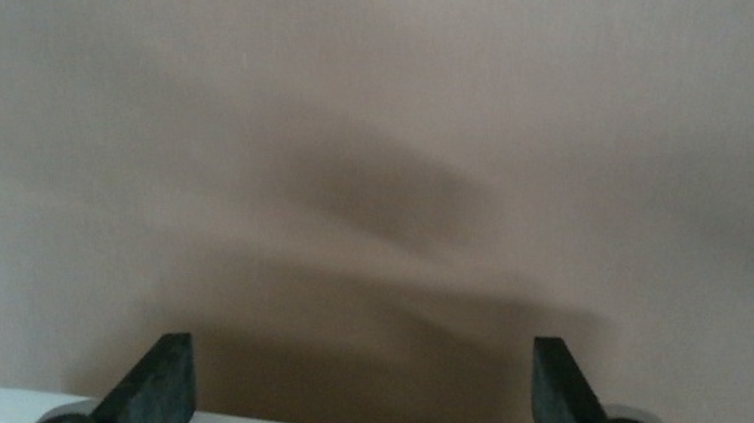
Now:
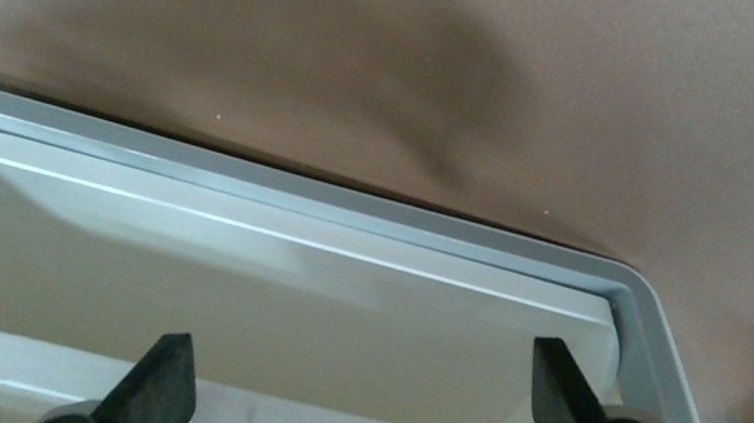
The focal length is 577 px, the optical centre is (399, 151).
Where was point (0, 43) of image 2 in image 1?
[87, 389]
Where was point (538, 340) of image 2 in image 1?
on the gripper
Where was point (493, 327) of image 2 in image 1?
out of view
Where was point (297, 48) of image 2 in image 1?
[312, 359]
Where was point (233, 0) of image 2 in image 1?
[261, 333]
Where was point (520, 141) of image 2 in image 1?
[497, 401]
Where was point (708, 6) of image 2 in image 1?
[600, 284]
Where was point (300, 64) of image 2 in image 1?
[315, 370]
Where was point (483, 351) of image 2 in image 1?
out of view
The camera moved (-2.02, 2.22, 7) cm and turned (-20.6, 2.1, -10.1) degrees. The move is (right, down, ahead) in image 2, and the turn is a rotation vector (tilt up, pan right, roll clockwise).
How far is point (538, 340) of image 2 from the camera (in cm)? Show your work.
Same point in image 1: it moves with the camera, so can't triangulate
Depth ≈ 14.9 cm
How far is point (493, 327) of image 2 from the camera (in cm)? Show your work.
Same point in image 1: out of view, so can't triangulate
Depth ≈ 22.4 cm
